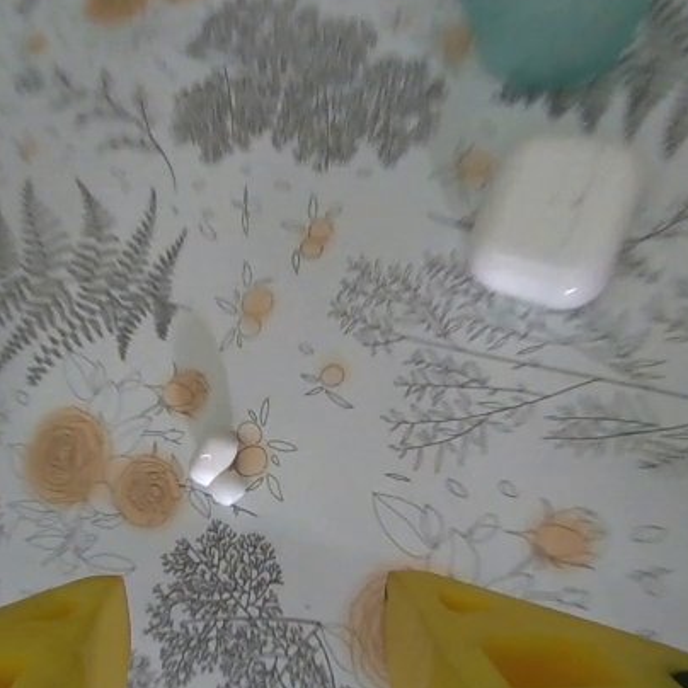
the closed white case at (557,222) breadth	4cm
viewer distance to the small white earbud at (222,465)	23cm
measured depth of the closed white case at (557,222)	21cm
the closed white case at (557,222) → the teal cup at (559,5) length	6cm
